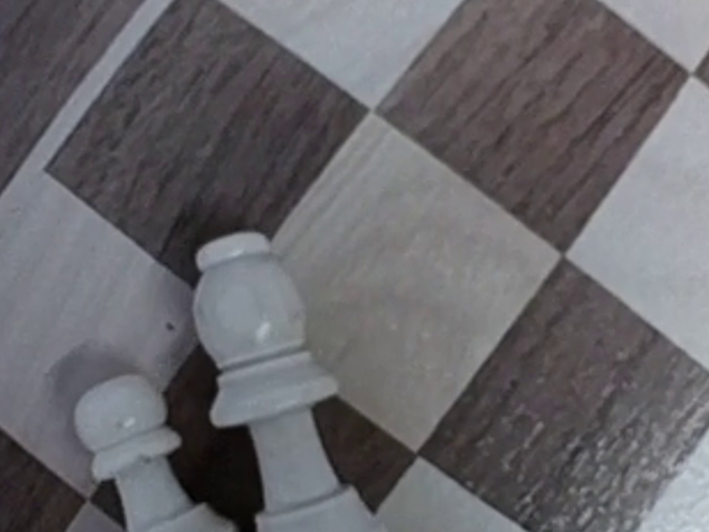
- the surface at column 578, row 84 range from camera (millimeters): 95
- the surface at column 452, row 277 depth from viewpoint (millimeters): 95
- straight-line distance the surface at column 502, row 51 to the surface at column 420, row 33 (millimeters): 11
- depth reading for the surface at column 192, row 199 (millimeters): 96
